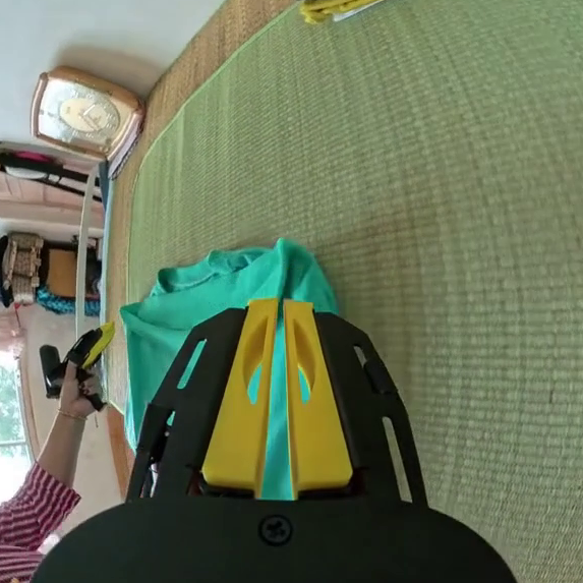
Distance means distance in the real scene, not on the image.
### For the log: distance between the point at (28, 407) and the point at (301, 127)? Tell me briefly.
roughly 3.206 meters

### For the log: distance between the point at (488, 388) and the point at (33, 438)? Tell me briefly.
roughly 3.386 meters

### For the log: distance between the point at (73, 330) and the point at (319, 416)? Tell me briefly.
roughly 3.082 meters

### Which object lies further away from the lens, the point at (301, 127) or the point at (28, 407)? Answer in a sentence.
It's the point at (28, 407).

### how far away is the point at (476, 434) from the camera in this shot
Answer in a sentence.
It's 0.166 meters away.

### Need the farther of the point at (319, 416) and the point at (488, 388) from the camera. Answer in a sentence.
The point at (488, 388) sits farther back.

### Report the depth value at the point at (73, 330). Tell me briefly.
Roughly 2.256 meters.

